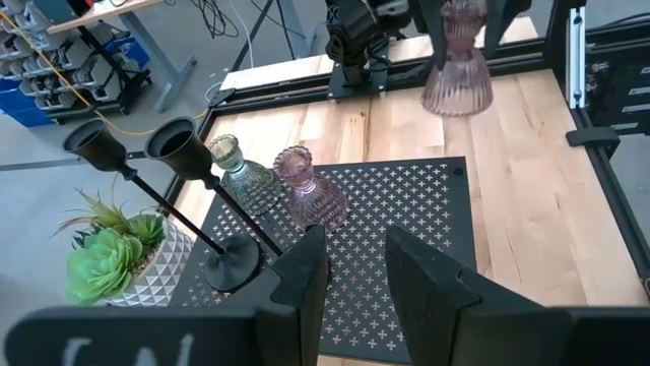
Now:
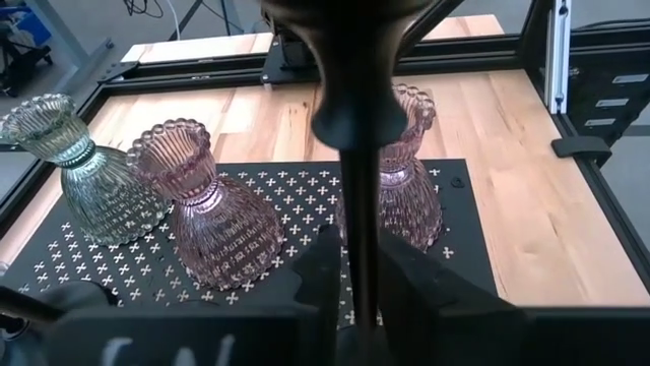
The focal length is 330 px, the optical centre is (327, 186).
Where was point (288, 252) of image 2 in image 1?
[352, 217]
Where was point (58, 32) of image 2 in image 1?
[154, 54]
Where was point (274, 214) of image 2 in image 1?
[344, 195]
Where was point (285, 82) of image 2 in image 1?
[346, 97]
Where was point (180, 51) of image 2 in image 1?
[263, 76]
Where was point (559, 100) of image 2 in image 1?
[577, 96]
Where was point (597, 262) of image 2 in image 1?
[590, 228]
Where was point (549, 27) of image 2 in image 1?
[567, 34]
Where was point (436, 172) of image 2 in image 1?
[444, 166]
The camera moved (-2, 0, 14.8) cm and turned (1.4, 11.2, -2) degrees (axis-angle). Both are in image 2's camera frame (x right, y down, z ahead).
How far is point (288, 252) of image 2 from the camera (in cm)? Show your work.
Match in image 1: (352, 217)
Lens distortion: small
Corrected for the turn = (352, 217) rotated by (-1.4, -11.2, 2) degrees = (286, 225)
Shift in y = 225 − 252 = -27 px
Pixels from centre = 225 − 186 = 39 px
Depth = (focal length × move down − pixels from centre × move ahead) / shift = (330 × 0 − 39 × 14.8) / (-27) = (0 − 577.2) / (-27) = -577.2 / (-27) = 21.4 cm
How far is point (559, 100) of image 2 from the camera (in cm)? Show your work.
Match in image 1: (577, 96)
Lens distortion: small
Corrected for the turn = (577, 96) rotated by (-1.4, -11.2, 2) degrees = (489, 121)
Shift in x = 489 − 559 = -70 px
Pixels from centre = 489 − 327 = 162 px
Depth = (focal length × move right − pixels from centre × move ahead) / shift = (330 × (-2) − 162 × 14.8) / (-70) = (-660 − 2397.6) / (-70) = -3057.6 / (-70) = 43.7 cm
